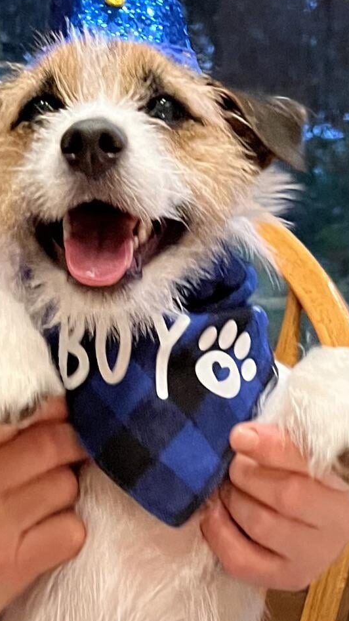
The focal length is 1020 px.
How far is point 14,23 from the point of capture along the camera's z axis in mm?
1935

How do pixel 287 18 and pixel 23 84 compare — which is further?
pixel 287 18

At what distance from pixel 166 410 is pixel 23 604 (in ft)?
0.71

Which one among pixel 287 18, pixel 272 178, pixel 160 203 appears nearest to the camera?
pixel 160 203

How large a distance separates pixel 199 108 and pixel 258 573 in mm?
379

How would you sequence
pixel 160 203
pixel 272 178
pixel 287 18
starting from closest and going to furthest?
1. pixel 160 203
2. pixel 272 178
3. pixel 287 18

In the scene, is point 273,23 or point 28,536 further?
point 273,23

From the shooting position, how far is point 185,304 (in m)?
0.84

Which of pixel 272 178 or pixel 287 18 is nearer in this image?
pixel 272 178

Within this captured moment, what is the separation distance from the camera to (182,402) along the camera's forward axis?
80cm

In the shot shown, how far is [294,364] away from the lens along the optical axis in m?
1.17

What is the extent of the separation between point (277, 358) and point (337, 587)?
269 millimetres

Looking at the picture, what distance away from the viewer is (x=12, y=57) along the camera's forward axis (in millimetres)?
1371

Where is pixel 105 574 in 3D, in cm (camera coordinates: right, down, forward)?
(-6, 21, 80)

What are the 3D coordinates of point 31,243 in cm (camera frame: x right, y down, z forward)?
(-11, -5, 83)

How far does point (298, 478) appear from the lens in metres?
0.79

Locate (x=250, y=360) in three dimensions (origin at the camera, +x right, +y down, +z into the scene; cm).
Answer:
(6, 4, 84)

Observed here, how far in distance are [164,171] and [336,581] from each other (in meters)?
0.49

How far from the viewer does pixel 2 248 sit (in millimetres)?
856

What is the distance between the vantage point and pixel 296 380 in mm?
808

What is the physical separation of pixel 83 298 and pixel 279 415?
7.0 inches

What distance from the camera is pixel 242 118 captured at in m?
0.87

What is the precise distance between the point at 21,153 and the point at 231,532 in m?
0.34
